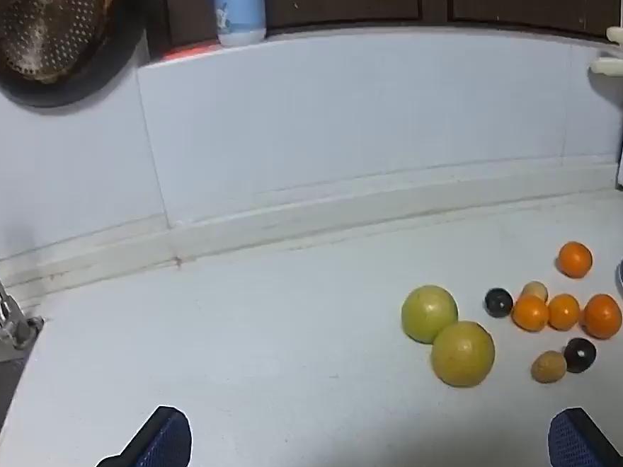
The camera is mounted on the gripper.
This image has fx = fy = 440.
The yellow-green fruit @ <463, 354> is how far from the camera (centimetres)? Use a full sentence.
Measured from the camera, the yellow-green fruit @ <463, 354> is 30.7 centimetres away.
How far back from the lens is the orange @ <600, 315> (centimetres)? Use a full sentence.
The camera is separated from the orange @ <600, 315> by 34.5 centimetres.
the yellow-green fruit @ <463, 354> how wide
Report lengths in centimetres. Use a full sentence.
The breadth of the yellow-green fruit @ <463, 354> is about 4.7 centimetres.
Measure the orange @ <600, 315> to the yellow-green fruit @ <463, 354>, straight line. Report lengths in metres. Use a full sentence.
As the crow flies, the orange @ <600, 315> to the yellow-green fruit @ <463, 354> is 0.142 metres.
